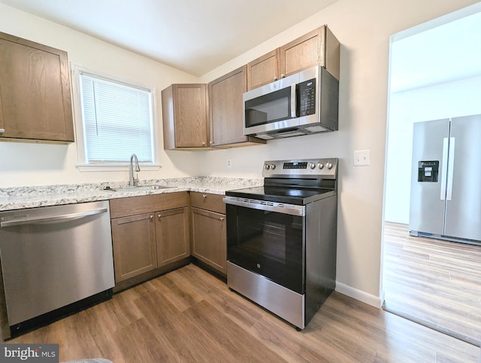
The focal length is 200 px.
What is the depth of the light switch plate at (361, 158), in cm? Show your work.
Edges: (361, 149), (361, 166)
Physical span ≈ 13.2 cm
Span in pixels = 166 − 149 = 17 px
Distance from the camera = focal length × physical span ÷ span in pixels = 200 × 13.2 ÷ 17 = 155.3 cm
